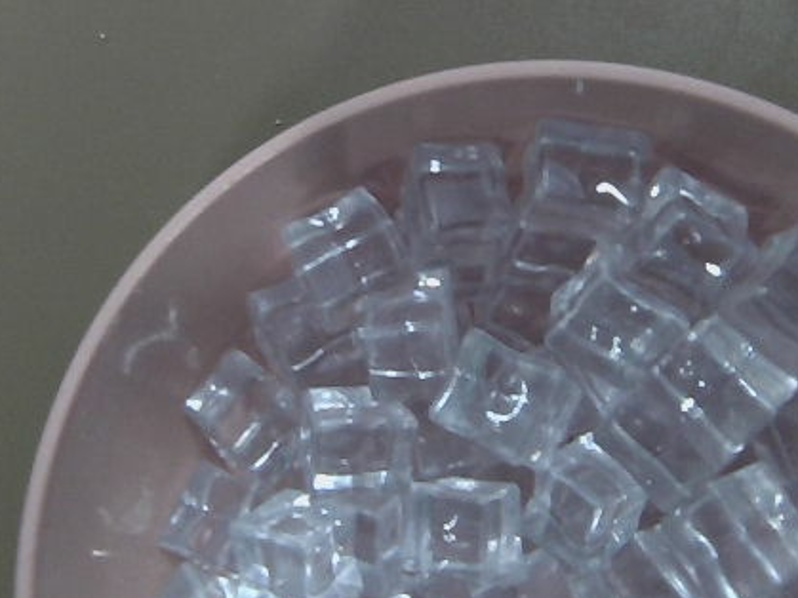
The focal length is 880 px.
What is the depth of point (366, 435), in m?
0.20
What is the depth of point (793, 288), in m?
0.18
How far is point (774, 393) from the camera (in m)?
0.18
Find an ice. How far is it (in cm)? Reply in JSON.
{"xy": [507, 398], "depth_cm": 19.9}
